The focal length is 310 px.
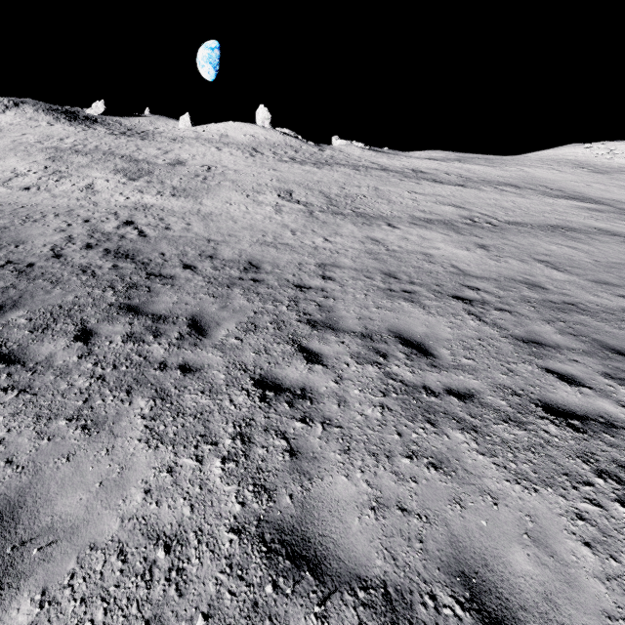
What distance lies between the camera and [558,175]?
36344 millimetres

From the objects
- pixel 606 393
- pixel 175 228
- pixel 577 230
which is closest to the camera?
pixel 606 393

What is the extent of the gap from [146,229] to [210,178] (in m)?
12.6

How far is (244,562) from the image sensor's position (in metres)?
2.60

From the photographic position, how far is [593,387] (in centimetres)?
486

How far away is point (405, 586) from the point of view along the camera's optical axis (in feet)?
8.20

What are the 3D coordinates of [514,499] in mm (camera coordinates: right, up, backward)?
(2041, -1892, -3162)

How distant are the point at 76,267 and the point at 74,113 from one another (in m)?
60.9

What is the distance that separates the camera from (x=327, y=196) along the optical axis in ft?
67.6

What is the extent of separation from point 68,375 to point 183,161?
30.0m

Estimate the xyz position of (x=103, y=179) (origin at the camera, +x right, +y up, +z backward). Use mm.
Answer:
(-14894, 9478, -22219)

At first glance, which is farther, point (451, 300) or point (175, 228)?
point (175, 228)

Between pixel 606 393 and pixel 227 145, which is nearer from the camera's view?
pixel 606 393

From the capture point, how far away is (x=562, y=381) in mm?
4969

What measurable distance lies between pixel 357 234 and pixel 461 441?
36.7 feet

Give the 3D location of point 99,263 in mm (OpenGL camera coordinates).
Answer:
(-6273, 1450, -9188)

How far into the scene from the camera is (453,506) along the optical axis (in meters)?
3.08

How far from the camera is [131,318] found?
626 cm

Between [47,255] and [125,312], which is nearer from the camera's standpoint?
[125,312]

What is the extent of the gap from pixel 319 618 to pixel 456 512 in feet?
5.11

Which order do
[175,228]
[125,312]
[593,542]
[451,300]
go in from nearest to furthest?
[593,542] < [125,312] < [451,300] < [175,228]

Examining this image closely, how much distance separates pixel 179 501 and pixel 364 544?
1.78 meters

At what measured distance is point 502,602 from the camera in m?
2.42
